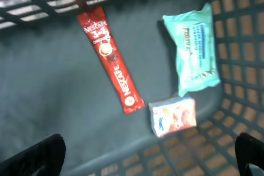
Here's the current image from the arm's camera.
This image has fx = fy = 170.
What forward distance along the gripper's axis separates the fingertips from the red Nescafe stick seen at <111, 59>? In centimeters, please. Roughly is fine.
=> 16 centimeters.
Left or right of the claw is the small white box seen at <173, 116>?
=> Right.
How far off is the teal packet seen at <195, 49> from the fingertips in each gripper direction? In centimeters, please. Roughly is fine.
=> Right 7 centimeters; up 1 centimeter; forward 19 centimeters.
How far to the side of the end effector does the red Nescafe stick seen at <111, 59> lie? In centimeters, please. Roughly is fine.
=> Left 6 centimeters.
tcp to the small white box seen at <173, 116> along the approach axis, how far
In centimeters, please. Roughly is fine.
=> 15 centimeters.
